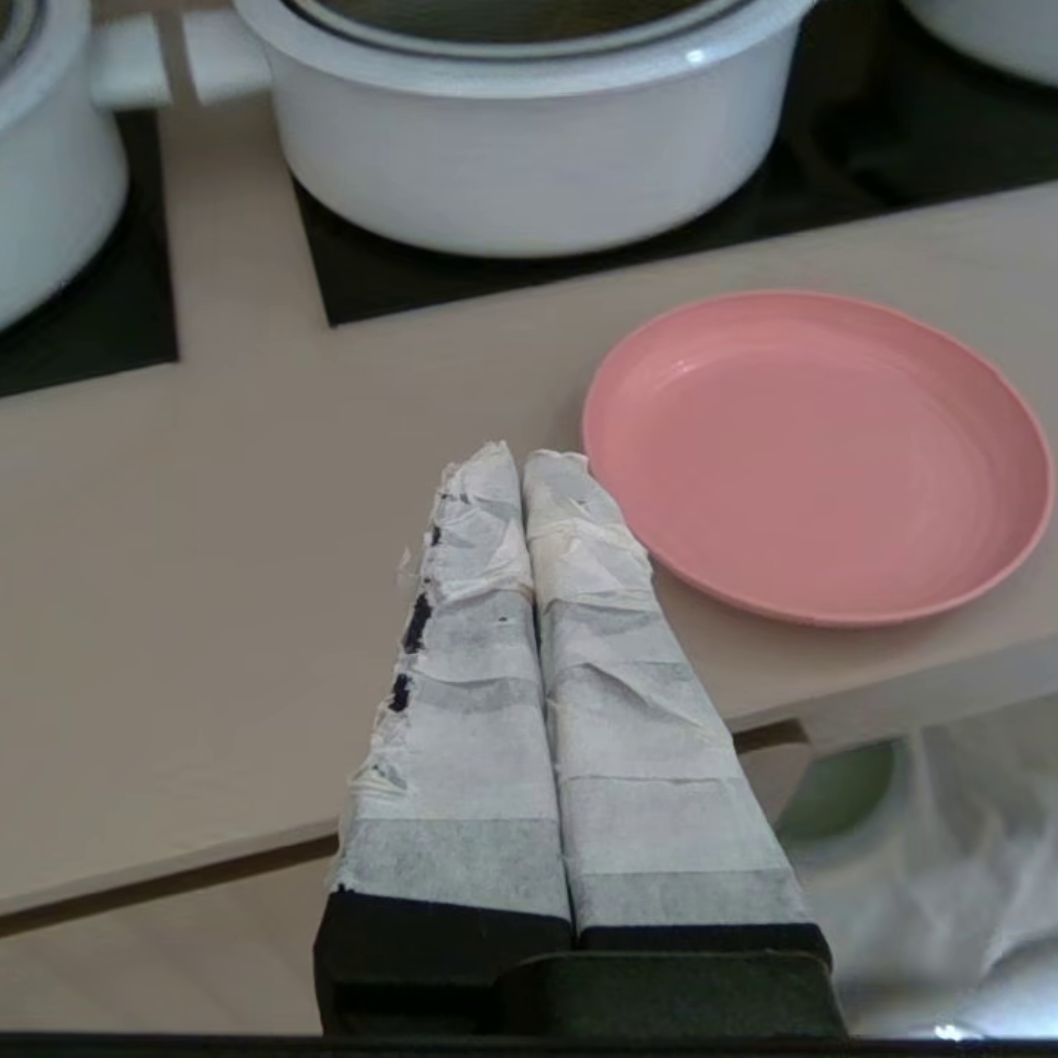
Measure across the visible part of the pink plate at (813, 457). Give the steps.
Real size ≈ 19.6 cm
Endpoints: (583, 416), (1052, 501)
Size in the image = √((1052 - 583)² + (501 - 416)²) = 477 px
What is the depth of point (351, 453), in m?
0.466
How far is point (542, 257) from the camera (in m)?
0.547
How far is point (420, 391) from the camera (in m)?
0.489
